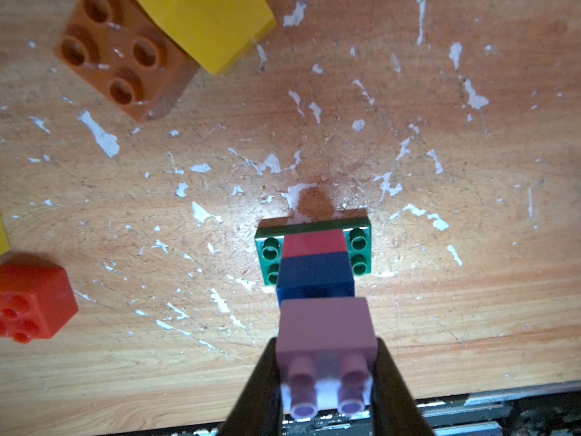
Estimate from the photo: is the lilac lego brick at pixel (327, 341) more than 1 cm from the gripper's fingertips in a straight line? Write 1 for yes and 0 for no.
1
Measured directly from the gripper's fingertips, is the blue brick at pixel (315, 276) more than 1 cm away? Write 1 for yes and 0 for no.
1
